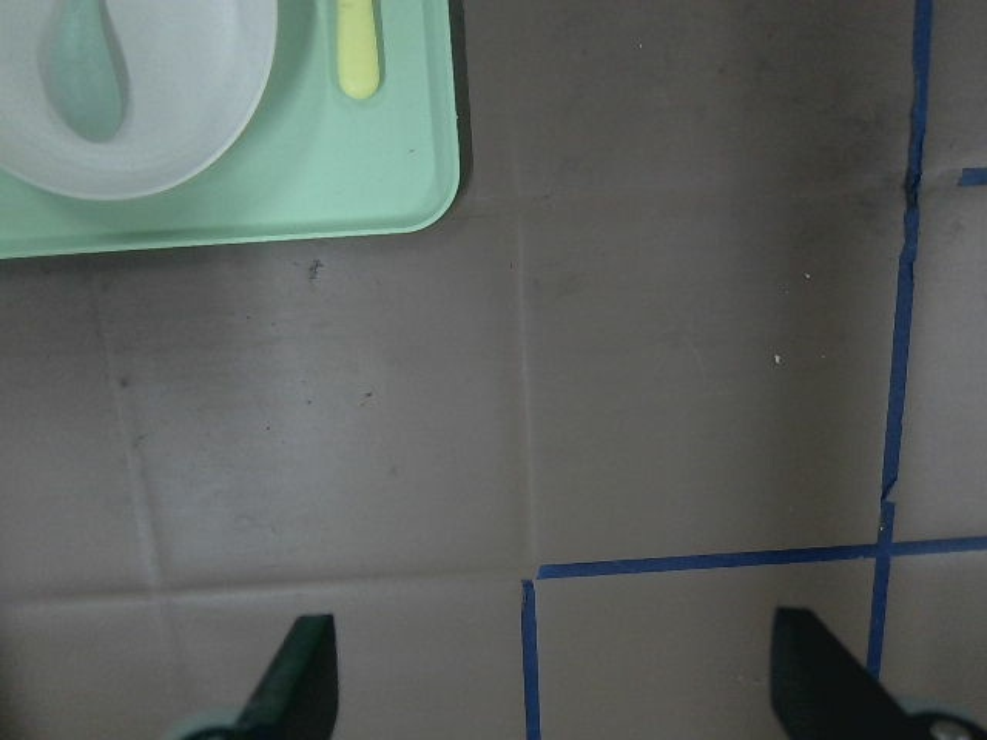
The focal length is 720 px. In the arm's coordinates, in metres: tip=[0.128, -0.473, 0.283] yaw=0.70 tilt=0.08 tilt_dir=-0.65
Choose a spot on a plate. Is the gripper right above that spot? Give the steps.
Plate: pixel (171, 93)
Where the gripper would land: (511, 384)
Error right in the image ≈ -0.183 m
Error up in the image ≈ 0.171 m
Image right, in the arm's axes = (cos(yaw), sin(yaw)) = (cos(0.70), sin(0.70)) = (0.765, 0.644)
Image up, in the arm's axes = (-sin(yaw), cos(yaw)) = (-0.644, 0.765)
Move = error right × image right + error up × image up = -0.183 × (0.765, 0.644) + 0.171 × (-0.644, 0.765) = (-0.250, 0.013) m
Goal = tip + move = (0.128, -0.473) + (-0.250, 0.013) = (-0.122, -0.460) m
Length of the move = √((-0.250)² + 0.013²) = 0.250 m
Lined up (within 0.02 m)? 0.250 ≥ 0.02, so no
